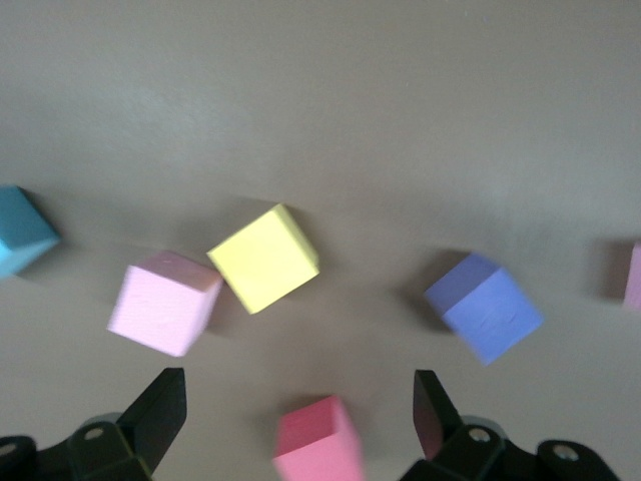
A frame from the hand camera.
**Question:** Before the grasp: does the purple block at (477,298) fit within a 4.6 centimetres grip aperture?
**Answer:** No

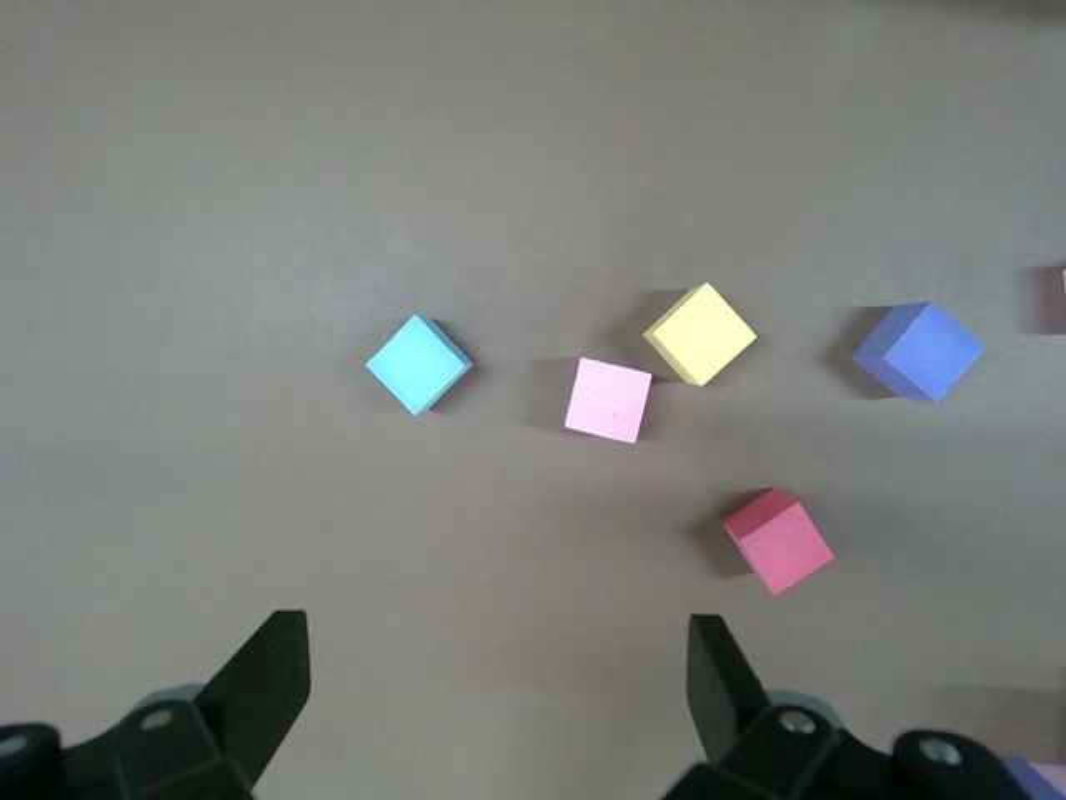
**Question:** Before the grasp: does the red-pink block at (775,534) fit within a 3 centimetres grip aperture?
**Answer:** No

